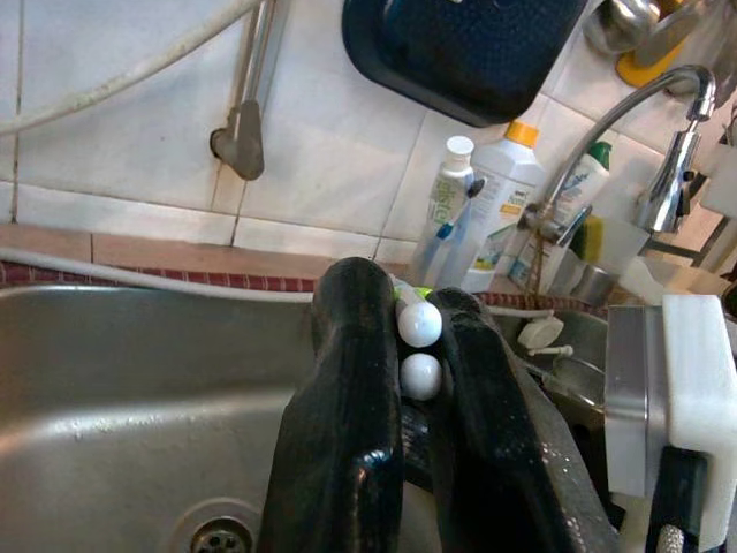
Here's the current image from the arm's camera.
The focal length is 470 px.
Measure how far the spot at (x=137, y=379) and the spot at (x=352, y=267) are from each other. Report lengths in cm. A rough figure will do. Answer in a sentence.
The distance of the spot at (x=137, y=379) from the spot at (x=352, y=267) is about 40 centimetres.
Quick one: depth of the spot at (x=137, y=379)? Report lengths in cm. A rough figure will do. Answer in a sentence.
In camera coordinates, the spot at (x=137, y=379) has a depth of 43 centimetres.
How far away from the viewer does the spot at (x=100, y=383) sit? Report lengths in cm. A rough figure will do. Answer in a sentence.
The spot at (x=100, y=383) sits 41 centimetres from the camera.
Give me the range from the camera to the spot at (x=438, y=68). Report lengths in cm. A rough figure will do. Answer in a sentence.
The z-distance from the camera to the spot at (x=438, y=68) is 48 centimetres.
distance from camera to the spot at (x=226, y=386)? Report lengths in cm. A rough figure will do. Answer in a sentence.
The distance from the camera to the spot at (x=226, y=386) is 48 centimetres.
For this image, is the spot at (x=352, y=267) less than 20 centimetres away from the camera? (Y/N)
Y.
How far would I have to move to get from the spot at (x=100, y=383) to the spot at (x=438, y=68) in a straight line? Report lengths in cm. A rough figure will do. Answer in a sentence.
The Euclidean distance from the spot at (x=100, y=383) to the spot at (x=438, y=68) measures 44 centimetres.
